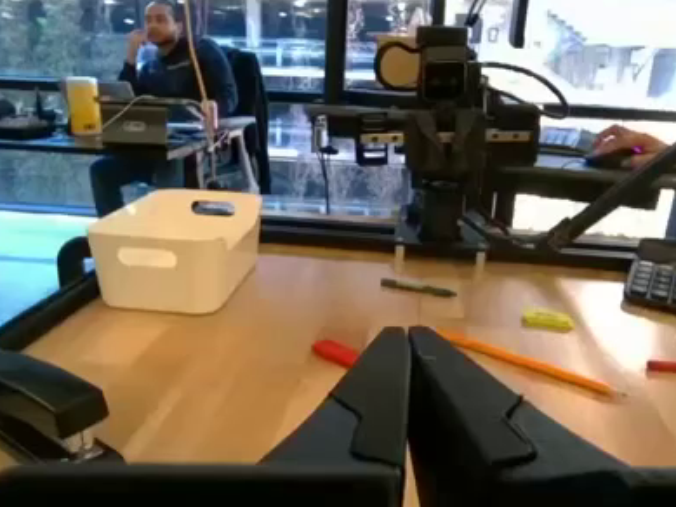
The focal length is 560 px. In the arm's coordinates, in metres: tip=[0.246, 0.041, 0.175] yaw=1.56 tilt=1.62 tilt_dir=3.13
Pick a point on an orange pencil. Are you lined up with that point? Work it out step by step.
Orange pencil: pixel (583, 382)
Spot straight below the gripper: below the picture
Offset right in the picture ≈ 0.186 m
Offset up in the picture ≈ 0.315 m
Picture right, in the arm's axes = (cos(yaw), sin(yaw)) = (cos(1.56), sin(1.56)) = (0.011, 1.000)
Picture up, in the arm's axes = (-sin(yaw), cos(yaw)) = (-1.000, 0.011)
Move = offset right × picture right + offset up × picture up = 0.186 × (0.011, 1.000) + 0.315 × (-1.000, 0.011) = (-0.313, 0.189) m
New position = tip + move = (0.246, 0.041) + (-0.313, 0.189) = (-0.067, 0.230) m
Length of the move = √((-0.313)² + 0.189²) = 0.366 m
Lined up (within 0.02 m)? 0.366 ≥ 0.02, so no
